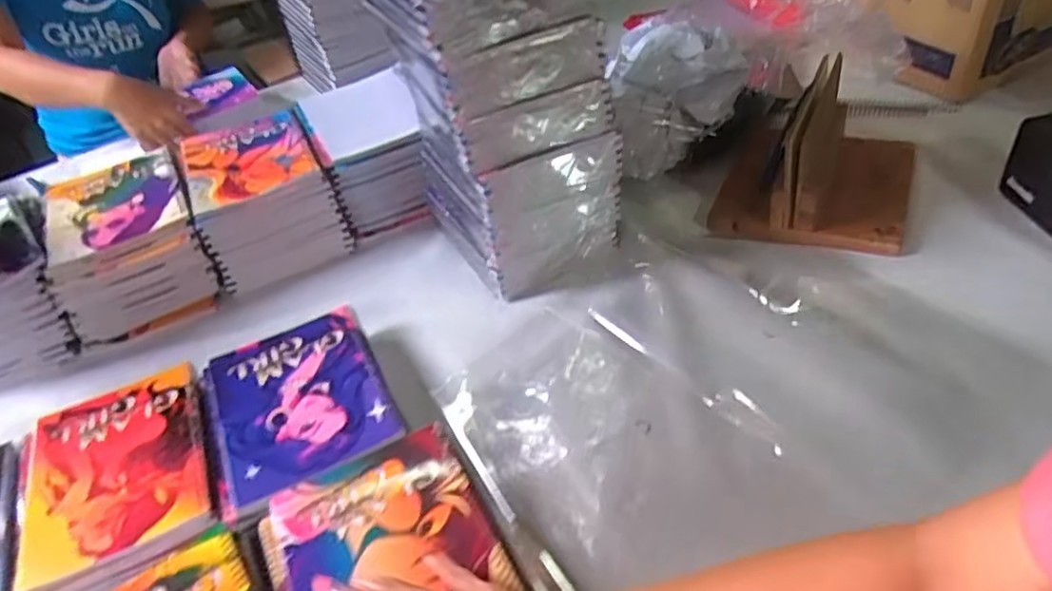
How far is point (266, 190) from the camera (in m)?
0.801
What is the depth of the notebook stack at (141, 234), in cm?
83.0
